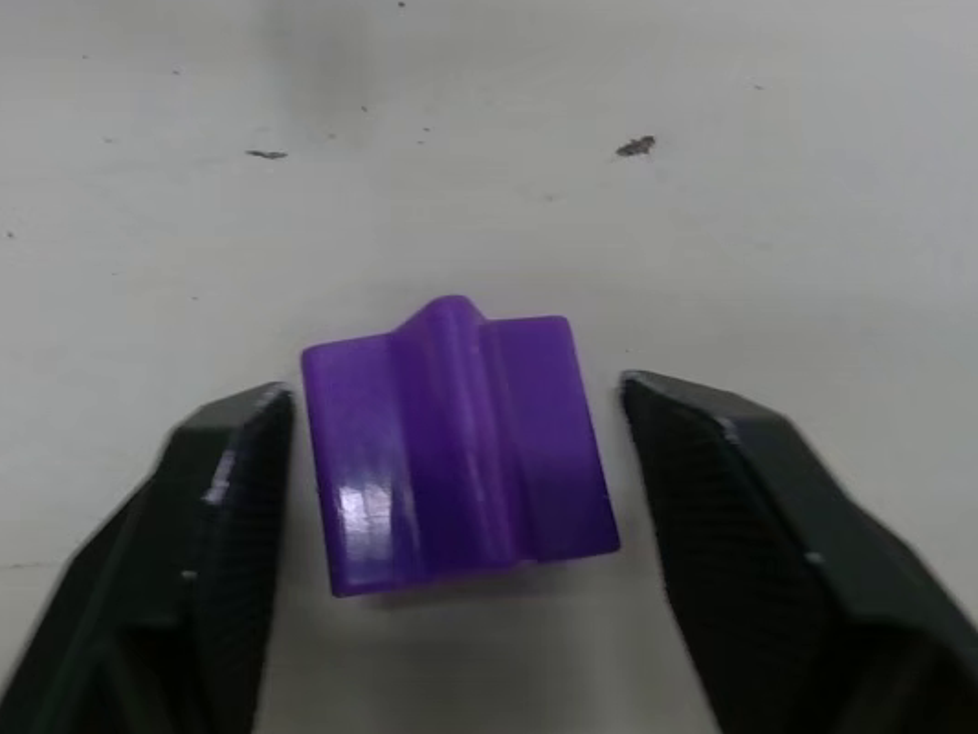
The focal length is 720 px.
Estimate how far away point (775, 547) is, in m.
0.064
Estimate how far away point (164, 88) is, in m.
0.119
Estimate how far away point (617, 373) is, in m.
0.104
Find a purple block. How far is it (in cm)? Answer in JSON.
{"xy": [454, 435], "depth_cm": 8.3}
